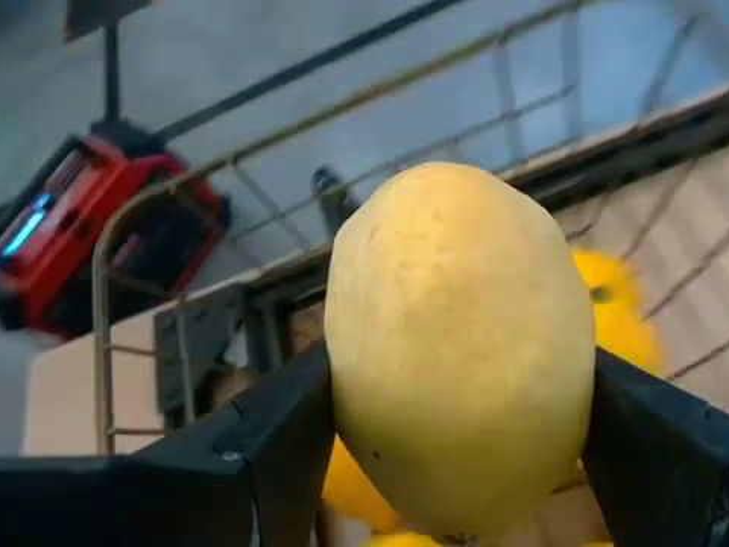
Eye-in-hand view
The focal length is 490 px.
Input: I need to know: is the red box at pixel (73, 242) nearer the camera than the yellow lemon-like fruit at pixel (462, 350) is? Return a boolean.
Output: false
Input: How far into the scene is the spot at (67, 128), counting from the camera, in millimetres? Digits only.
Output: 1991
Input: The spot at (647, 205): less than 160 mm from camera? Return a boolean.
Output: false
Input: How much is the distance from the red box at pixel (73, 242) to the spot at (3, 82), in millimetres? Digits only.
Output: 1674
